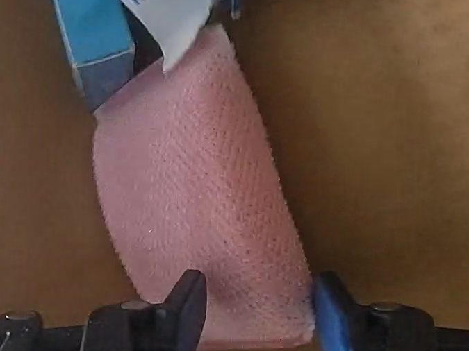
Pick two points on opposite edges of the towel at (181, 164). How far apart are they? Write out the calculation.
Real span ≈ 9.6 cm
Edges: (150, 65), (239, 349)
Apparent span = √((239 − 150)² + (349 − 65)²) = 298 px
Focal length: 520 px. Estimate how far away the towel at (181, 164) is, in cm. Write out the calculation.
Distance from the camera = focal length × real span / apparent span = 520 × 9.6 / 298 = 16.8 cm
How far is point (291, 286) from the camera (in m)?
0.146
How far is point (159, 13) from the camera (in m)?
0.146
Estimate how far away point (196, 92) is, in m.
0.155
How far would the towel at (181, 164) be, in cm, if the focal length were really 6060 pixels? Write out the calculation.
Distance from the camera = focal length × real span / apparent span = 6060 × 9.6 / 298 = 195.2 cm
